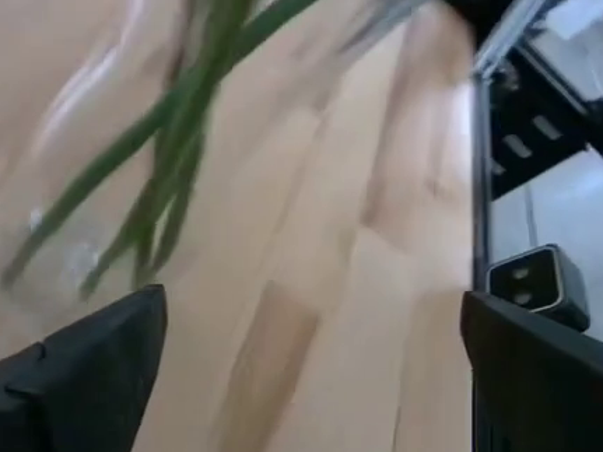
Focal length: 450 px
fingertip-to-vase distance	159 mm.
